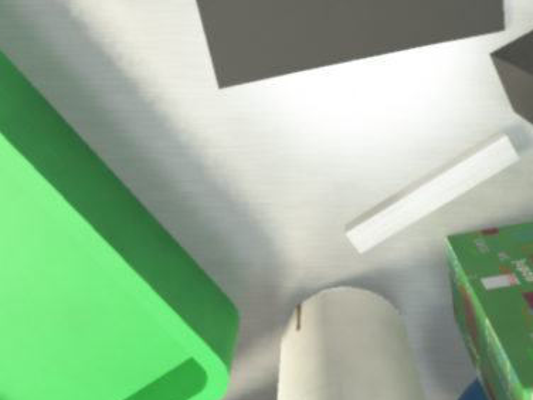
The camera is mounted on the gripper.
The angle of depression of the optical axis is 68°.
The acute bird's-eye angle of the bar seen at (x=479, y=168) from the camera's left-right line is 36°.
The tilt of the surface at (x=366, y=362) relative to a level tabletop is 90°.
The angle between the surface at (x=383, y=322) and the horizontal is 90°.
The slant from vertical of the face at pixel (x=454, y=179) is 90°.
